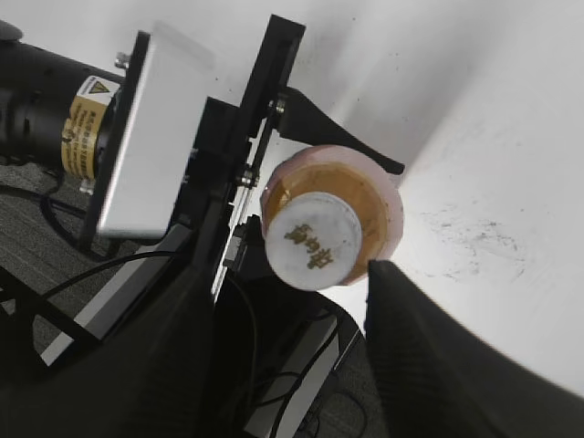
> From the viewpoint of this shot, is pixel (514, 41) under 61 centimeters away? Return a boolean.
True
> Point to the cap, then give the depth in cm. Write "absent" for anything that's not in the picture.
(312, 239), 14.0 centimeters
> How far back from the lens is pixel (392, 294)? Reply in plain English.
The camera is 9.7 centimeters from pixel (392, 294).
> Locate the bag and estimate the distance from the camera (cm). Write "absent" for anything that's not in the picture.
absent
